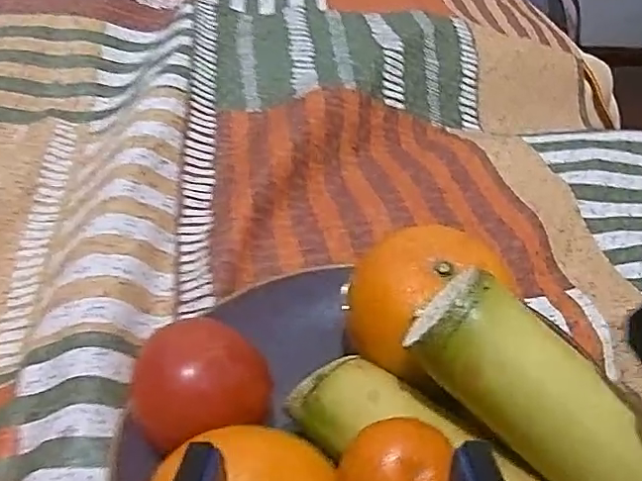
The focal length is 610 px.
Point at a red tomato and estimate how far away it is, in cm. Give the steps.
Pixel: (199, 376)
Edges: (129, 401), (263, 357)
Apparent span = √((263 - 129)² + (401 - 357)²) = 141 px
Real span ≈ 4.8 cm
Distance from the camera = focal length × real span / apparent span = 610 × 4.8 / 141 = 20.8 cm
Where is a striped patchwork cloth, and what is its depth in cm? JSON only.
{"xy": [89, 131], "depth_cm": 34.7}
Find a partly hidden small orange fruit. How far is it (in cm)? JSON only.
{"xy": [397, 461], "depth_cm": 16.0}
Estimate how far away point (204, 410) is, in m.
0.188
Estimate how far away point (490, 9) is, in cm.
50.8
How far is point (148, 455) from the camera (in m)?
0.203
